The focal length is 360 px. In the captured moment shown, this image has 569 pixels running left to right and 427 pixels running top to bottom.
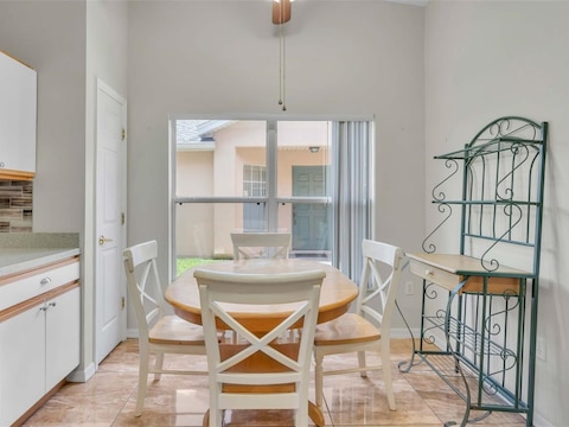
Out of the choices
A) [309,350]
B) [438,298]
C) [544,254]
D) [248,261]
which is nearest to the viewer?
[309,350]

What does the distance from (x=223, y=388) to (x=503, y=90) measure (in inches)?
96.0

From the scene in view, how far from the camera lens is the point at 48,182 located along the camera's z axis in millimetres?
2387

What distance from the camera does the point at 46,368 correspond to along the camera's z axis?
2036mm

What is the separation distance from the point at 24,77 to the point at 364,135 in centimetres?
276

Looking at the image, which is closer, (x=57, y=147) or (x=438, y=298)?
(x=57, y=147)

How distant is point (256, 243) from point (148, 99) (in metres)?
1.69

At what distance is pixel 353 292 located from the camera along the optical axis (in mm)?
1862

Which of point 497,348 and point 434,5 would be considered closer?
point 497,348

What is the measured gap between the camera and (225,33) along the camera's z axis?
3.35 m

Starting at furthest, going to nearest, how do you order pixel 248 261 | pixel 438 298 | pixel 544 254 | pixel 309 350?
pixel 438 298
pixel 248 261
pixel 544 254
pixel 309 350

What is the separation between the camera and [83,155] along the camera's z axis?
2397 mm

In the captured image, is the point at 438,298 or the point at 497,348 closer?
the point at 497,348

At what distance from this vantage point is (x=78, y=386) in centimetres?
239

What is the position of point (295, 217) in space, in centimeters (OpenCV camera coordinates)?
(10, 4, 354)

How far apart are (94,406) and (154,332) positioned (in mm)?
680

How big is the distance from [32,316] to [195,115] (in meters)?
2.13

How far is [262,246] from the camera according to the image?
3.00m

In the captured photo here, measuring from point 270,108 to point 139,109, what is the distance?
1218mm

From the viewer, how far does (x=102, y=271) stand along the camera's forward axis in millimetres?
2718

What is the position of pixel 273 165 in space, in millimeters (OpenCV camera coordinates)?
(-116, -460, 3485)

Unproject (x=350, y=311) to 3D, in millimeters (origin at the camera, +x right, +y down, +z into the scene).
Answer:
(585, 884, 3339)

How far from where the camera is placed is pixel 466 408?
2.17 meters
